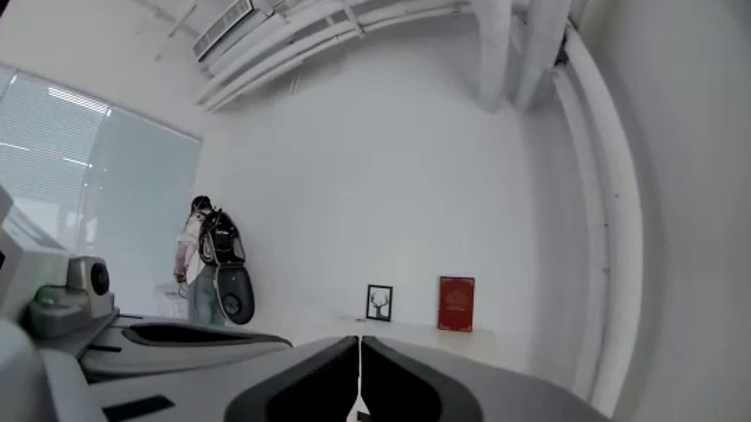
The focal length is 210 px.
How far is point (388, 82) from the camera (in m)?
1.297
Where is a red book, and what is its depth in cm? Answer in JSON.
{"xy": [456, 304], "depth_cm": 95.3}
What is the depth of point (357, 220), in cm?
128.5
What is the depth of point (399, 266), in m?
1.143
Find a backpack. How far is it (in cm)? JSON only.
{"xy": [212, 262], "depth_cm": 129.2}
